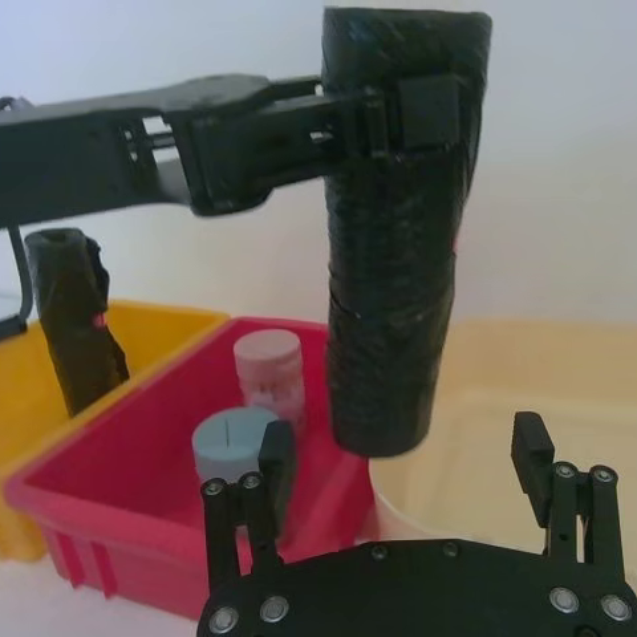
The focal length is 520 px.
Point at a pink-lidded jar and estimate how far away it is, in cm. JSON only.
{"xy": [267, 354], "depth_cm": 37.7}
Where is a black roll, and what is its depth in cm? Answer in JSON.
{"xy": [69, 275], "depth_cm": 37.6}
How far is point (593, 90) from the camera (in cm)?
40.0
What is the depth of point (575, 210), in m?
0.438
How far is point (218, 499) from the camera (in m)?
0.143
